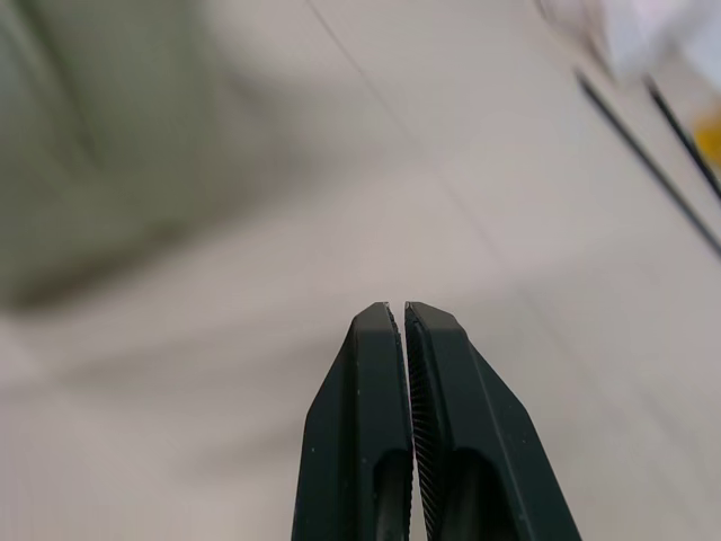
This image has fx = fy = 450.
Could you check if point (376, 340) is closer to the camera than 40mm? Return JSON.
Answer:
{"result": false}
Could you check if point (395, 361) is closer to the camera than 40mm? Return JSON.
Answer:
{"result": false}
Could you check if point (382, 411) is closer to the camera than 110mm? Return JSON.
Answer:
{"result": true}
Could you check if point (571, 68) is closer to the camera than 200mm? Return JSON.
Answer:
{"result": false}
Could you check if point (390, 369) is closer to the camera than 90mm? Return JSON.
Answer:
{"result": true}
